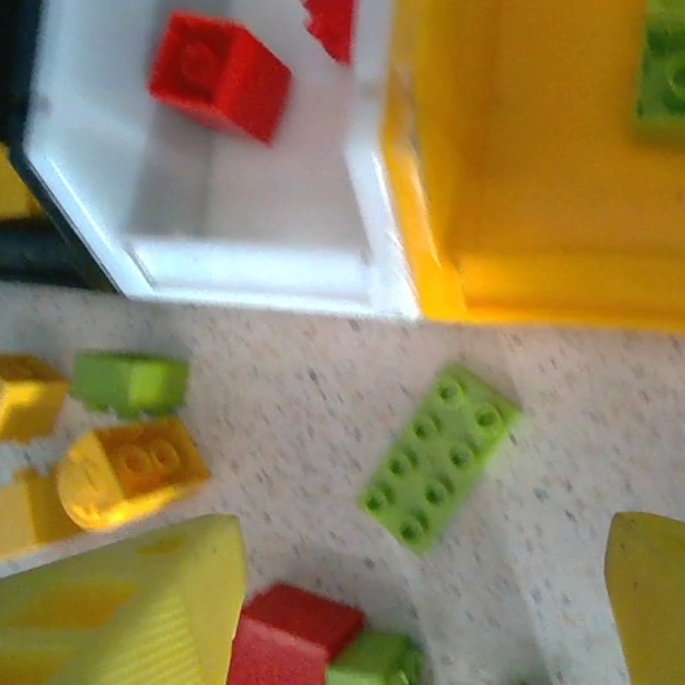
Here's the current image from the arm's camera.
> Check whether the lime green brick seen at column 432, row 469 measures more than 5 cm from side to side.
no
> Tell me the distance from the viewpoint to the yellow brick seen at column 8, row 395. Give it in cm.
roughly 25.1 cm
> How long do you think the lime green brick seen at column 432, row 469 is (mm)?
roughly 63 mm
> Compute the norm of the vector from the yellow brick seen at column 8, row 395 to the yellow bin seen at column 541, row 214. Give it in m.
roughly 0.229 m
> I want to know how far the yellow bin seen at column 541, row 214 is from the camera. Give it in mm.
roughly 214 mm
